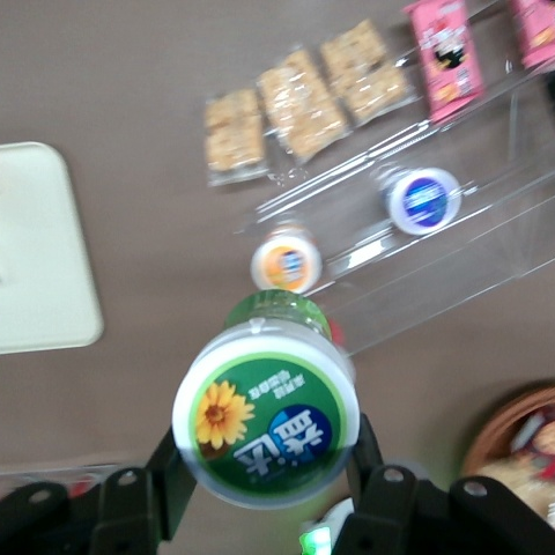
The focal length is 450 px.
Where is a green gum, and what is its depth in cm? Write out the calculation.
Pixel: (266, 411)
Opposite edges: (201, 350), (346, 462)
Span in pixels = √((346 - 201)² + (462 - 350)²) = 183 px
Physical span ≈ 5.4 cm
Depth = focal length × physical span / span in pixels = 450 × 5.4 / 183 = 13.3 cm
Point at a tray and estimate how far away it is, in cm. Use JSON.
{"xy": [34, 289], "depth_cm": 58.6}
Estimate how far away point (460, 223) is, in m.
0.555
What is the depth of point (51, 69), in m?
0.519
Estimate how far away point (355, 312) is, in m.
0.588
